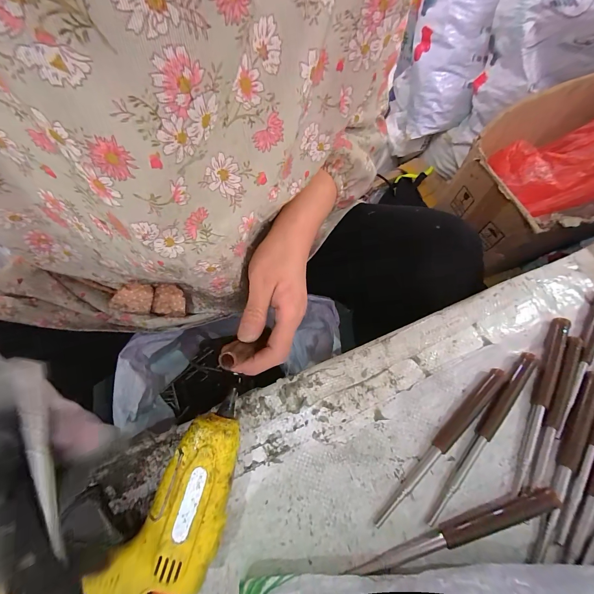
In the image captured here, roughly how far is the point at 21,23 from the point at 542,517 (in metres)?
0.41

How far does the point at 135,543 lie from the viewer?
18.7 cm

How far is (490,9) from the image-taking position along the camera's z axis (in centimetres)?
62.9

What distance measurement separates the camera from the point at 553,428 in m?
0.26

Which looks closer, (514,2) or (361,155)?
(361,155)

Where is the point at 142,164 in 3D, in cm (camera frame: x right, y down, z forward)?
(-6.9, -5.9, 12.9)

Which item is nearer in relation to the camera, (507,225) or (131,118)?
(131,118)

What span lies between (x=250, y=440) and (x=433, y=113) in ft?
2.90

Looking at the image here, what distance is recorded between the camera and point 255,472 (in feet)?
0.79

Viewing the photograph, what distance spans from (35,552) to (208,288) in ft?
0.54

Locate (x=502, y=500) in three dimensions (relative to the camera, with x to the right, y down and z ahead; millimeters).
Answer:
(173, 171, 243)

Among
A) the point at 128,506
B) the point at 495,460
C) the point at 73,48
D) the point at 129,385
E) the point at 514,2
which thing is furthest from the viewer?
the point at 514,2

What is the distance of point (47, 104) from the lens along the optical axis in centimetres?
10.7

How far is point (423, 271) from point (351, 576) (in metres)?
0.30

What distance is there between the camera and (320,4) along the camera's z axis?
141 mm

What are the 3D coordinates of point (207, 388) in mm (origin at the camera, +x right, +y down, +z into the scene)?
(-192, 196, 616)

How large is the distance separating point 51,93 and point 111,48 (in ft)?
0.09

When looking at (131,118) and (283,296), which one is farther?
(283,296)

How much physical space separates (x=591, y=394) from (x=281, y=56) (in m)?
0.38

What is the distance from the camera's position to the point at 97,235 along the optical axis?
19.6 centimetres

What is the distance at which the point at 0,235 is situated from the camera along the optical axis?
0.20 metres

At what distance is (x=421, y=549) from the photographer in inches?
8.83

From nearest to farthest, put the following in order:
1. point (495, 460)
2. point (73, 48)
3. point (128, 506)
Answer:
point (73, 48) → point (128, 506) → point (495, 460)
